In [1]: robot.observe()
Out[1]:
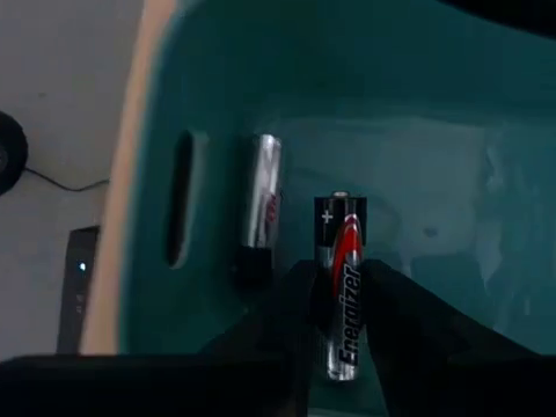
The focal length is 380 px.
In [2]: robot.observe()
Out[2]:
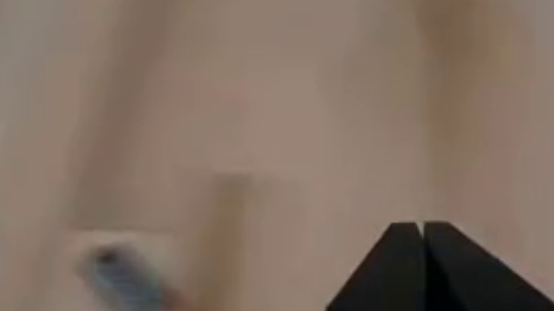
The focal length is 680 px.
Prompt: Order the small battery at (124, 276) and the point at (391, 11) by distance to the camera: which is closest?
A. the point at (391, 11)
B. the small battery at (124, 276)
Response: B. the small battery at (124, 276)

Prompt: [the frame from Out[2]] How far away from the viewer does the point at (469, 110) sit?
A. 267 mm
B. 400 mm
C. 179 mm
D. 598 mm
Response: A. 267 mm

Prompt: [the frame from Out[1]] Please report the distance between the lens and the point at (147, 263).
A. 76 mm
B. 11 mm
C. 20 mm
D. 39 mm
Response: A. 76 mm

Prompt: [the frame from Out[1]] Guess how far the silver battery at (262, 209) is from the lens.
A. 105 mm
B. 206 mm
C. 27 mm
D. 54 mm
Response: A. 105 mm

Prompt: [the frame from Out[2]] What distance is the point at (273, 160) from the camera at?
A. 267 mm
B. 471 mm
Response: A. 267 mm

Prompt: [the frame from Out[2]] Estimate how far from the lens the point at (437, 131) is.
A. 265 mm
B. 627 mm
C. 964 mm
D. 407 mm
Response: A. 265 mm

